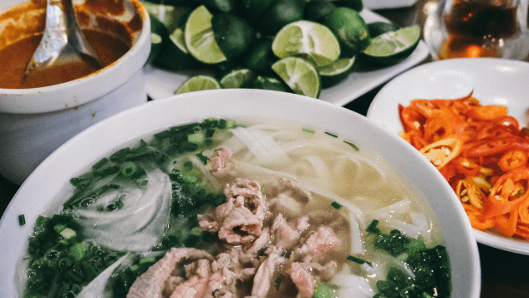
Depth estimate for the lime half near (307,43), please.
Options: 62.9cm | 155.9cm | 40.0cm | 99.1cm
40.0cm

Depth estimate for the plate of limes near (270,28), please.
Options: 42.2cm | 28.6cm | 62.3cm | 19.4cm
42.2cm

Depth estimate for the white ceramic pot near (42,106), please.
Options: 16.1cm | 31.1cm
31.1cm

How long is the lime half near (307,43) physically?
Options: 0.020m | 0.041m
0.041m

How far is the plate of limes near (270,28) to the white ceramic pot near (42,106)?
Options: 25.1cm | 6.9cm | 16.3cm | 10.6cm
16.3cm

